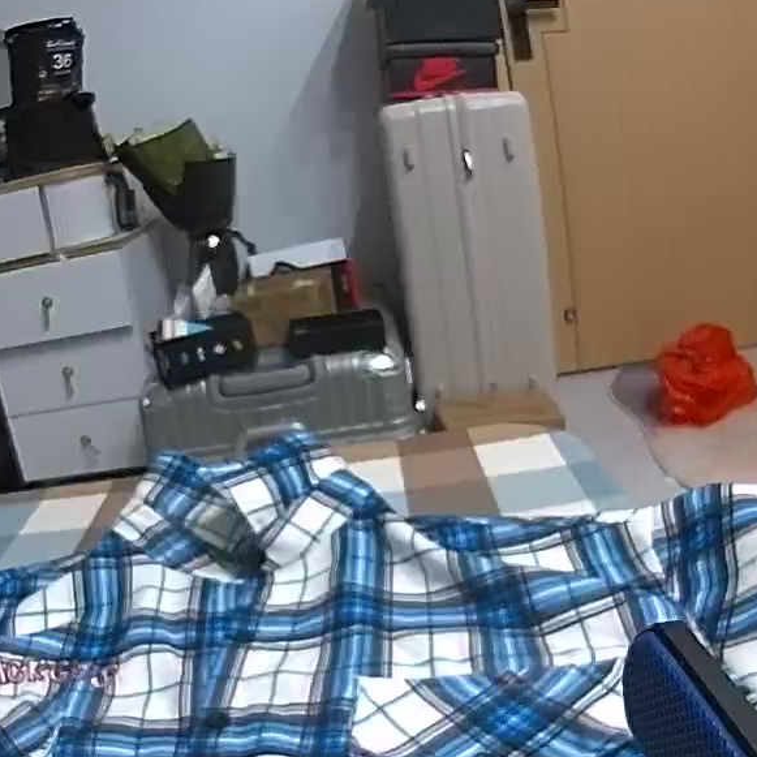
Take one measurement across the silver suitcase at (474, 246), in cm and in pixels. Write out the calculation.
Real span ≈ 27.6 cm
Opposite edges: (400, 256), (544, 238)
Span in the image = √((544 - 400)² + (256 - 238)²) = 145 px
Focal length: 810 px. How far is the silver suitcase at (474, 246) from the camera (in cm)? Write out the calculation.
Distance = focal length · real span / span in the image = 810 · 27.6 / 145 = 154.2 cm
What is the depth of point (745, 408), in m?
1.584
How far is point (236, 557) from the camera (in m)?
0.521
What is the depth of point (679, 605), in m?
0.385
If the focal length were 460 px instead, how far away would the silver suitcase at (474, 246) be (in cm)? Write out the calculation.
Distance = focal length · real span / span in the image = 460 · 27.6 / 145 = 87.6 cm
